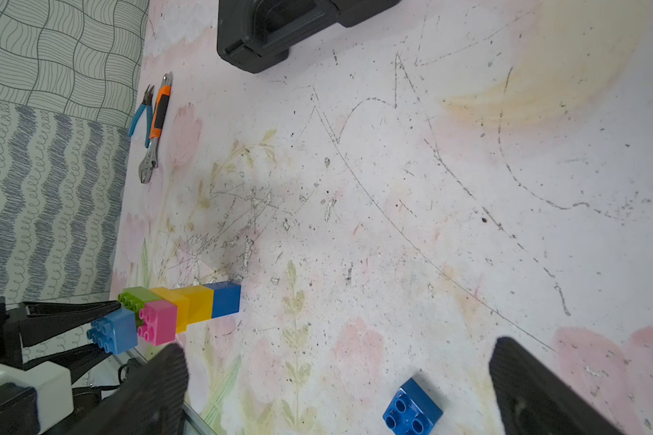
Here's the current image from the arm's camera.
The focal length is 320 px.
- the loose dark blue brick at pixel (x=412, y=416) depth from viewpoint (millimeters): 241
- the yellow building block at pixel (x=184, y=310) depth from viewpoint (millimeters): 336
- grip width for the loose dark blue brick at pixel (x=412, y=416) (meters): 0.038
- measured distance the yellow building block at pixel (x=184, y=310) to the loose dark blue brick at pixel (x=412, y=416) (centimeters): 24.0
